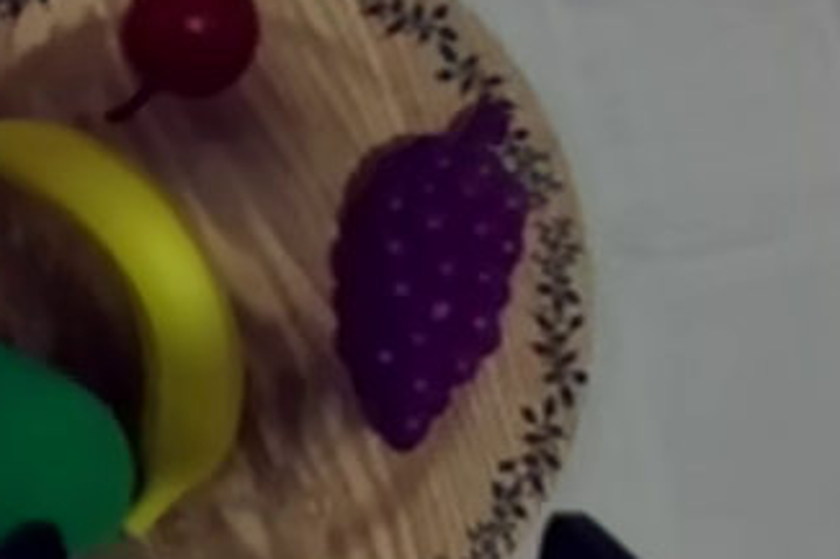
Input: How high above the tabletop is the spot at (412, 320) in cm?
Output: It's 4.0 cm up.
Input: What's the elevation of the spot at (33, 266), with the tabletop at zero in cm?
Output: It's 0.0 cm up.
